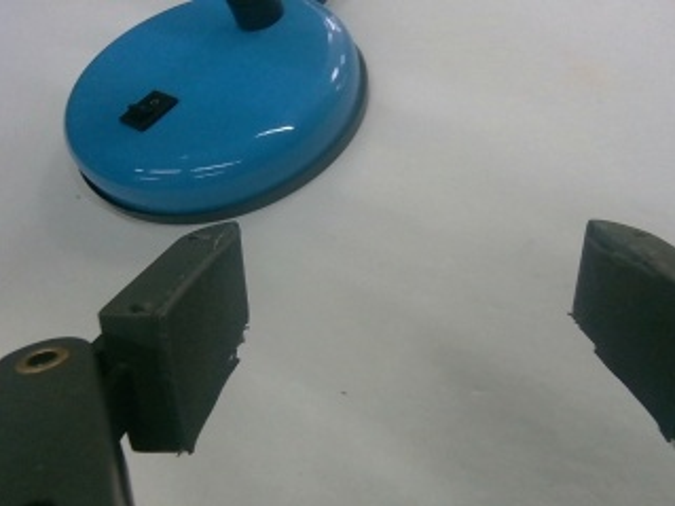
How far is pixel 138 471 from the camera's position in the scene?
145 millimetres

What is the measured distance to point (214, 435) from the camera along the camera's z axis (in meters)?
0.147

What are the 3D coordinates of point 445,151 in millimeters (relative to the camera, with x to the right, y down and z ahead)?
(46, -43, 191)

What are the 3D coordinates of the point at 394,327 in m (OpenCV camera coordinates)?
(0.019, 0.025, 0.154)

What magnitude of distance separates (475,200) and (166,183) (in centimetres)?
12.1

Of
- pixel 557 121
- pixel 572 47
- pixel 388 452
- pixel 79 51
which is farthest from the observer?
pixel 79 51

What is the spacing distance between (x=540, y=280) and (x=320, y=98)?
11.3cm

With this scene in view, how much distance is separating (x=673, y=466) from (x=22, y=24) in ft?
1.375

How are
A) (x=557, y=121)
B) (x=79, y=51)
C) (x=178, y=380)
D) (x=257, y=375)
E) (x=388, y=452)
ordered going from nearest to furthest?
1. (x=178, y=380)
2. (x=388, y=452)
3. (x=257, y=375)
4. (x=557, y=121)
5. (x=79, y=51)

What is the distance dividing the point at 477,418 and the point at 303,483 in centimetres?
5.4

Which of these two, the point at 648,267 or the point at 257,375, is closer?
the point at 648,267

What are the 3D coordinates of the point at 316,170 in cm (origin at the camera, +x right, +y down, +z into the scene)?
(-0.9, -3.5, 19.6)

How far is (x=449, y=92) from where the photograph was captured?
211mm

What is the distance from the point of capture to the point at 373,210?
0.182 m

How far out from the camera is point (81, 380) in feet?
0.211

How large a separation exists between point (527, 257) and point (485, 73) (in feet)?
0.341

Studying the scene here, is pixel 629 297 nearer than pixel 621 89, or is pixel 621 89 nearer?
pixel 629 297

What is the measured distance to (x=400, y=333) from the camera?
0.499 feet

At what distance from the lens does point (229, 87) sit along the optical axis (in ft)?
0.665

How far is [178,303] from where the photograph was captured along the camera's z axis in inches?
2.89

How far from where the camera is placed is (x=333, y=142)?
19.8 cm

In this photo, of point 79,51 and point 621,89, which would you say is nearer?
point 621,89

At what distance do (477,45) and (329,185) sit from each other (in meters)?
0.110
